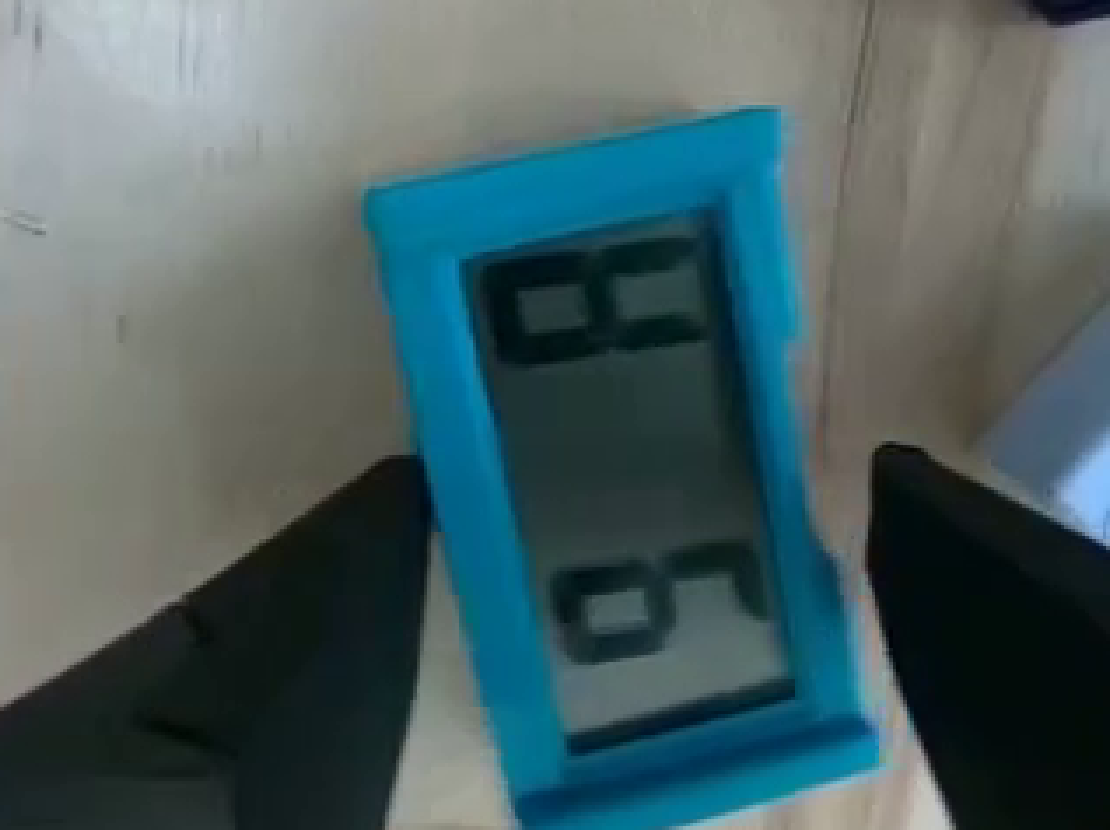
The width across the small blue-framed digital clock at (590, 278) works out to 32mm.
The span of the small blue-framed digital clock at (590, 278) along its longest direction is 62mm.
